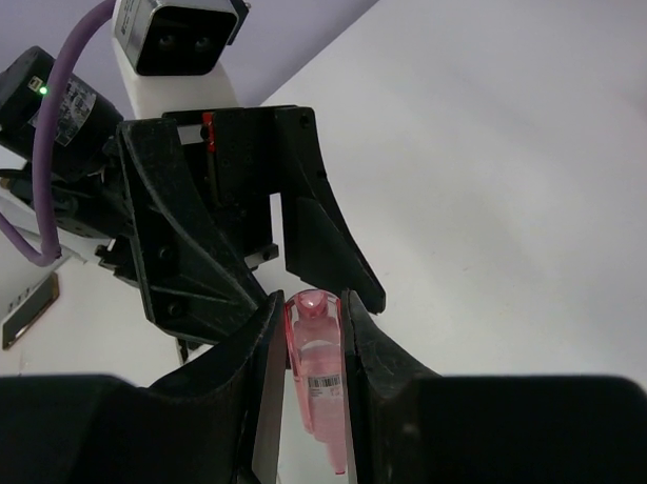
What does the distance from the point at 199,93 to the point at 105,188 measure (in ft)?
0.38

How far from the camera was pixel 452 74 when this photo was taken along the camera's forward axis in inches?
19.58

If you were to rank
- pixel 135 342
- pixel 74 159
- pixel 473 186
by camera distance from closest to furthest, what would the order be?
pixel 74 159, pixel 473 186, pixel 135 342

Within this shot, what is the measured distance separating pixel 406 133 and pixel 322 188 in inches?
11.87

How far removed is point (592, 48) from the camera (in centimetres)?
41.0

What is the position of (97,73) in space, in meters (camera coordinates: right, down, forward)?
(-0.337, -0.252, 0.622)

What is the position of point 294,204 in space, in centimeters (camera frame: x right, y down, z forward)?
(-1.6, -2.1, 23.8)

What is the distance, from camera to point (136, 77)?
191 mm

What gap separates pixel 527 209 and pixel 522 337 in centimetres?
11.8

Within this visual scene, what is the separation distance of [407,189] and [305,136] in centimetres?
24.9

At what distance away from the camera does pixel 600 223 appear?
336mm

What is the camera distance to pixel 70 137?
230mm

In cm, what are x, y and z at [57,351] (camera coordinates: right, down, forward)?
(-46.0, 19.1, 71.7)

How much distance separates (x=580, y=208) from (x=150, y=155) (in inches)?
13.39

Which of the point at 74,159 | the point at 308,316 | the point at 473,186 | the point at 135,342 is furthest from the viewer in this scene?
the point at 135,342

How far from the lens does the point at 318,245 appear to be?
23.3cm

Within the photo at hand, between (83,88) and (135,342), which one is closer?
(83,88)

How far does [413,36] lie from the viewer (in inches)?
22.26

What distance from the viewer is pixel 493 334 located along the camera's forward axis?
0.34m

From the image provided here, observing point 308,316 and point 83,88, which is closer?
point 308,316

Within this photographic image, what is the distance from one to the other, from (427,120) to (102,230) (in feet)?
1.19

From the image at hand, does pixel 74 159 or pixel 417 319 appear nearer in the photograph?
pixel 74 159

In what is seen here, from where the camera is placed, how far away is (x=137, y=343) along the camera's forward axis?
60.1 centimetres
